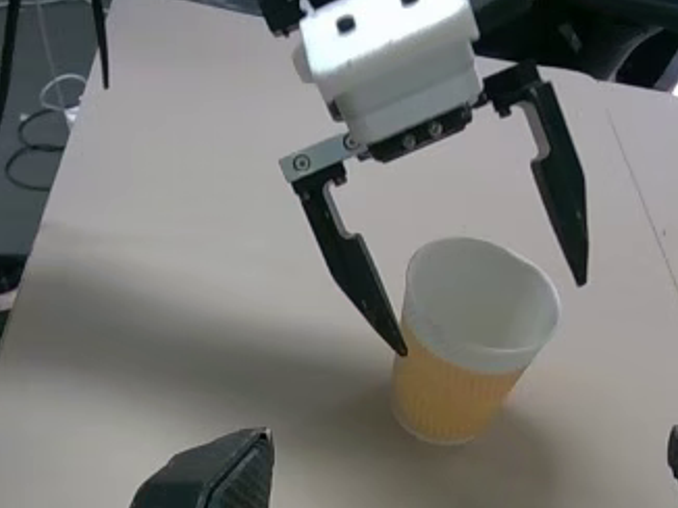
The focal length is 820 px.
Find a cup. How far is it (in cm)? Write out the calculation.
Position in the image: (479, 305)
Opposite edges: (462, 442), (490, 245)
Size in pixels = sqrt((490 - 462)^2 + (442 - 245)^2) = 199 px
Real size ≈ 9.7 cm
Distance from the camera = focal length * real size / size in pixels = 820 * 9.7 / 199 = 40.0 cm
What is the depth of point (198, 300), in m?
0.44
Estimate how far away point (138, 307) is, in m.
0.42
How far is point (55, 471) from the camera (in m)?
0.36
